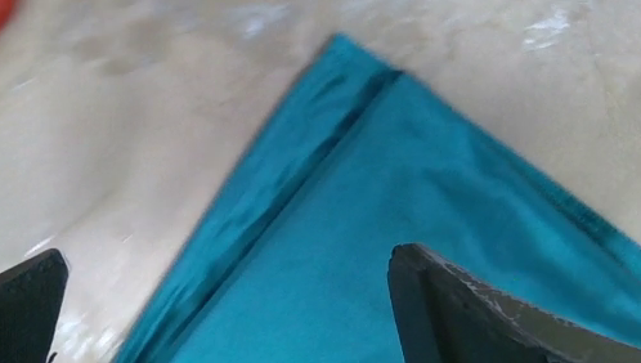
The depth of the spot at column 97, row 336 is 9.3 in.
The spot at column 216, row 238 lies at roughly 9.4 in from the camera.
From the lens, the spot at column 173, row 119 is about 8.9 in away.
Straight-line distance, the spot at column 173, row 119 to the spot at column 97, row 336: 4.0 in.
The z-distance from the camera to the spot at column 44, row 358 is 5.2 in.
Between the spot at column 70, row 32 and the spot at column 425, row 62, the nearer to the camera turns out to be the spot at column 70, row 32.
